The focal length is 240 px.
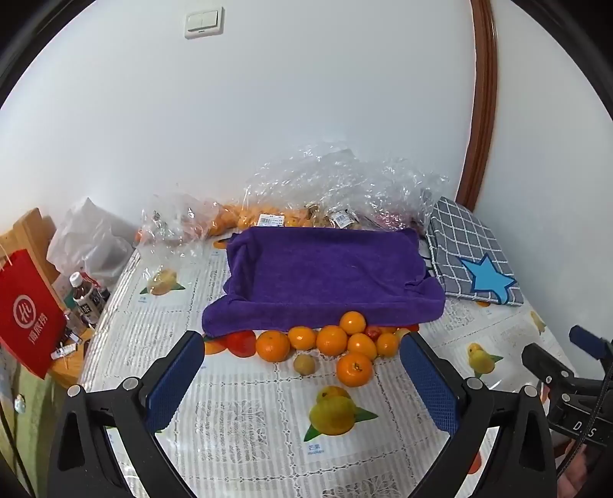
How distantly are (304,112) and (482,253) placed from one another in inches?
21.53

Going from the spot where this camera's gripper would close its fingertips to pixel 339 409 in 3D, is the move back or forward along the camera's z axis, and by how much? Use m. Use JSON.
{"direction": "forward", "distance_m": 0.095}

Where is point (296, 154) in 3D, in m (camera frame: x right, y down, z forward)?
(-0.016, -0.258, 0.509)

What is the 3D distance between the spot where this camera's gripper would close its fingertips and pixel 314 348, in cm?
18.2

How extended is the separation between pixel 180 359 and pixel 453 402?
0.335 ft

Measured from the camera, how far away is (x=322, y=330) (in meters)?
0.291

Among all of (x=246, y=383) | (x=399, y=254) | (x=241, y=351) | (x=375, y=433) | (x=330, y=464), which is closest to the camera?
(x=330, y=464)

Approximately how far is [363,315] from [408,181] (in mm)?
321

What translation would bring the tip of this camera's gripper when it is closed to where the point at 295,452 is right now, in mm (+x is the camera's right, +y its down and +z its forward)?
(-7, 157, 55)

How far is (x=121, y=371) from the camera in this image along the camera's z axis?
0.225 meters

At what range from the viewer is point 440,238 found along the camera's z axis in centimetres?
45.5

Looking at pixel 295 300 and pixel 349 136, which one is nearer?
pixel 295 300

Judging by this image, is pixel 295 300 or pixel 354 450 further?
pixel 295 300

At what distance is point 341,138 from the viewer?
0.526 m

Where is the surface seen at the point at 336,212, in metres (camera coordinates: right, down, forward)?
(0.075, -0.120, 0.516)

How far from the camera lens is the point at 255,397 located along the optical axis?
23.6 cm

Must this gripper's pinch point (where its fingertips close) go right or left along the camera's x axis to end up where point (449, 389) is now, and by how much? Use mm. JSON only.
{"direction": "right", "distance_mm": 51}

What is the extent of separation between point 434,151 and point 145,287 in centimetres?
81.0

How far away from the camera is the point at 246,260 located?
0.390 meters

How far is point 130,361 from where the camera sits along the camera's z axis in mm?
242

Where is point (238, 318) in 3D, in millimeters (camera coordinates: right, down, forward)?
(-87, 70, 301)

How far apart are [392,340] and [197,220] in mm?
406

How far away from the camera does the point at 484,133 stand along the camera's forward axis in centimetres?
48.8

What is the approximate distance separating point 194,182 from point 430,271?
0.587 meters

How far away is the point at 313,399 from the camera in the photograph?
0.238 m

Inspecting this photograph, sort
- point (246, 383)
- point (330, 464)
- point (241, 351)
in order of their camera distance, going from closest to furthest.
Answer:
point (330, 464), point (246, 383), point (241, 351)
